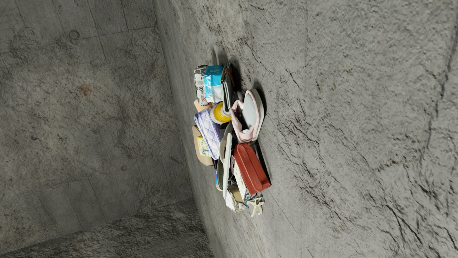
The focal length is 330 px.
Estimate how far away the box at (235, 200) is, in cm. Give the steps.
Edge pixels: (228, 186), (241, 211)
Physical size ≈ 11.1 cm
Size in pixels = √((241 − 228)² + (211 − 186)²) = 28 px
Depth = focal length × physical size ÷ size in pixels = 330 × 11.1 ÷ 28 = 130.8 cm
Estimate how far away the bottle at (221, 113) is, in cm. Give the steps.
Edge pixels: (220, 102), (220, 124)
Physical size ≈ 7.2 cm
Size in pixels = 124 − 102 = 22 px
Depth = focal length × physical size ÷ size in pixels = 330 × 7.2 ÷ 22 = 108.0 cm
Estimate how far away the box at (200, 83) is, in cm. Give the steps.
Edge pixels: (200, 65), (202, 106)
Physical size ≈ 14.5 cm
Size in pixels = √((202 − 200)² + (106 − 65)²) = 41 px
Depth = focal length × physical size ÷ size in pixels = 330 × 14.5 ÷ 41 = 116.7 cm
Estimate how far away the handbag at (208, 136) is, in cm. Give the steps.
Edge pixels: (196, 113), (217, 159)
Physical size ≈ 19.1 cm
Size in pixels = √((217 − 196)² + (159 − 113)²) = 51 px
Depth = focal length × physical size ÷ size in pixels = 330 × 19.1 ÷ 51 = 123.6 cm
